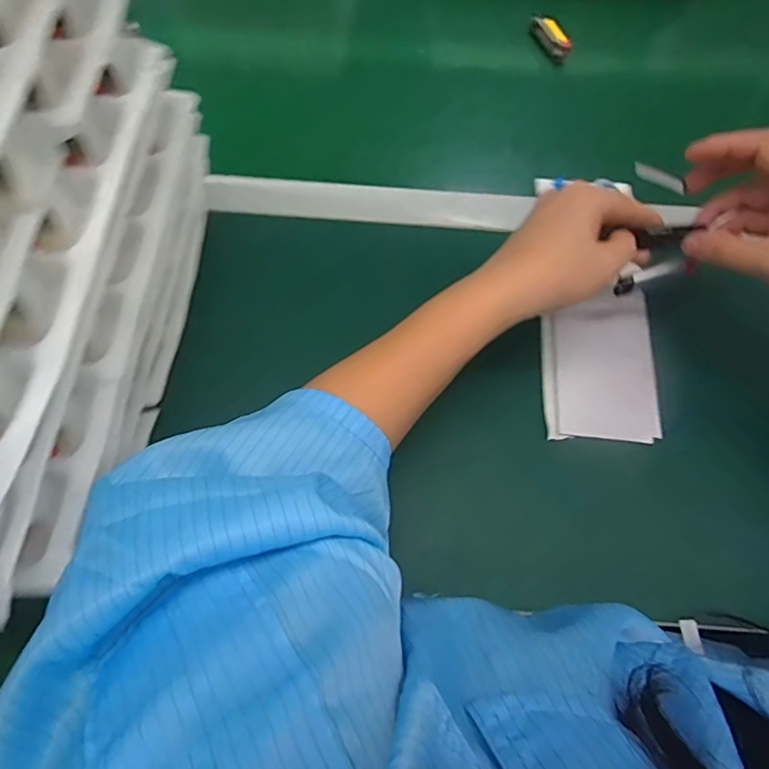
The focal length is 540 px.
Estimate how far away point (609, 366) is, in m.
0.391
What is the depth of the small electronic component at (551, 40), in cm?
56.3
